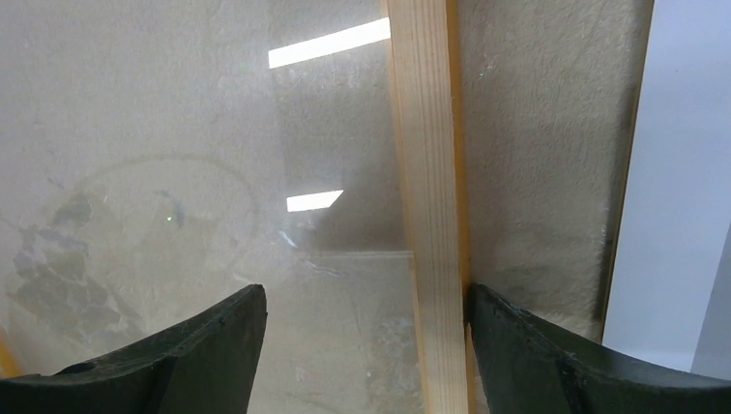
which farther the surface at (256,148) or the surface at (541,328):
the surface at (256,148)
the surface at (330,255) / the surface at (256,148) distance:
0.049 meters
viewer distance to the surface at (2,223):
0.228 meters
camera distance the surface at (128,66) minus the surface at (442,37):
0.049 meters
